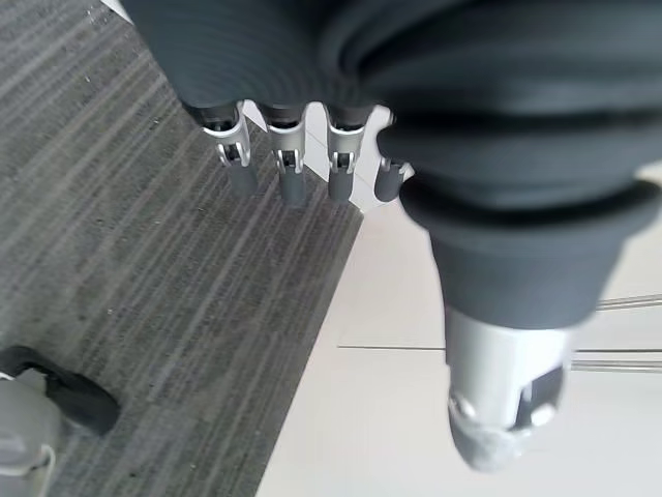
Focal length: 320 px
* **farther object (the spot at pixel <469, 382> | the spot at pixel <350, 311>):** the spot at pixel <350, 311>
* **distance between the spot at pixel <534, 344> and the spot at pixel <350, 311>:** 66.4 centimeters
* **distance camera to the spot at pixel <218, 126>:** 12.3 centimeters
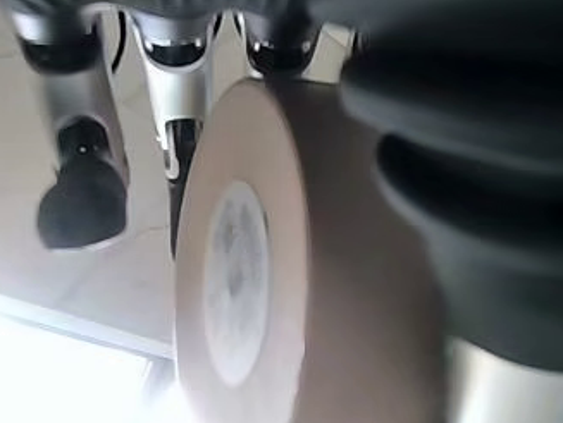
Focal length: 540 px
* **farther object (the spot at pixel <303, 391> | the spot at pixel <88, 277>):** the spot at pixel <88, 277>
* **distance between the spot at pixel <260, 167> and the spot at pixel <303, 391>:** 3.9 centimeters
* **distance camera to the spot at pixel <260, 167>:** 9.3 centimeters
